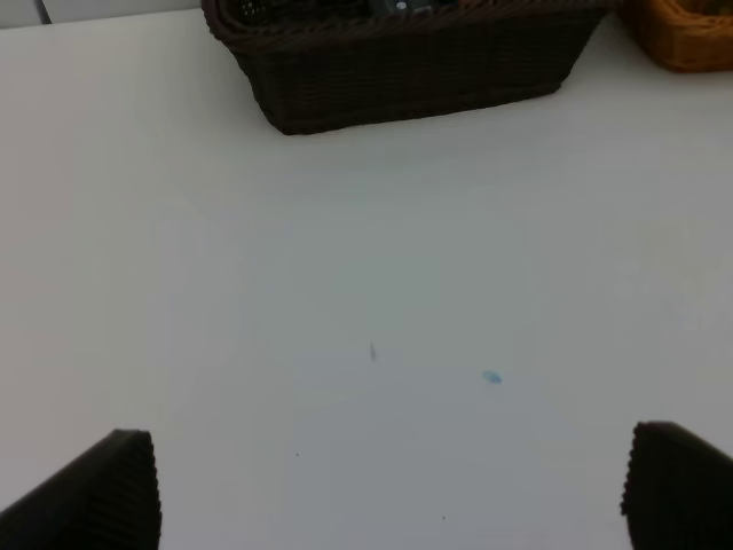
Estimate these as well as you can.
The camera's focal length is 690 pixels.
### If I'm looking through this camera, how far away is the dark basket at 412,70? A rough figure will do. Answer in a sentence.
The dark basket at 412,70 appears at a camera distance of 0.52 m.

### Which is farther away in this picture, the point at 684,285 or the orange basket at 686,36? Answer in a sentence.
In this photo, of the point at 684,285 and the orange basket at 686,36, the more distant one is the orange basket at 686,36.

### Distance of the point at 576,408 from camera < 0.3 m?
no

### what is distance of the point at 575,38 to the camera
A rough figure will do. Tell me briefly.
The scene depth at the point at 575,38 is 0.53 m.

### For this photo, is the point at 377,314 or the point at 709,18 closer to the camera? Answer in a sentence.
In this photo, of the point at 377,314 and the point at 709,18, the one closer to the camera is the point at 377,314.

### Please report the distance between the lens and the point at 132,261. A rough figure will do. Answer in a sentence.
The camera is separated from the point at 132,261 by 0.48 m.

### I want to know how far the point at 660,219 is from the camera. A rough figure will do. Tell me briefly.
The depth of the point at 660,219 is 0.50 m.

